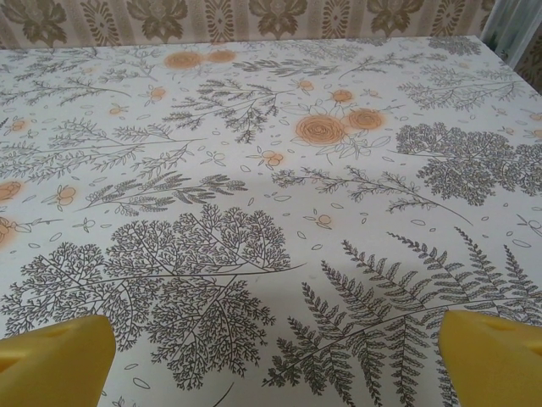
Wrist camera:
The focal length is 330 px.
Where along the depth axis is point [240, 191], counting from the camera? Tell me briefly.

Roughly 22.6 cm.

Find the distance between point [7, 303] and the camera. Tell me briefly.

It's 17.3 cm away.

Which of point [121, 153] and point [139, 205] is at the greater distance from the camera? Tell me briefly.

It would be point [121, 153].

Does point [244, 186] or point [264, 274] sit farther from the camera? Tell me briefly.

Point [244, 186] is the more distant one.

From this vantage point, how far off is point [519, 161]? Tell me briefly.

Maybe 24.5 cm.

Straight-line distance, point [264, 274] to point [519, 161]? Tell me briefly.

Around 21.1 cm, point to point.

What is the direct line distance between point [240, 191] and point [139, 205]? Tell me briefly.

Approximately 6.7 cm.

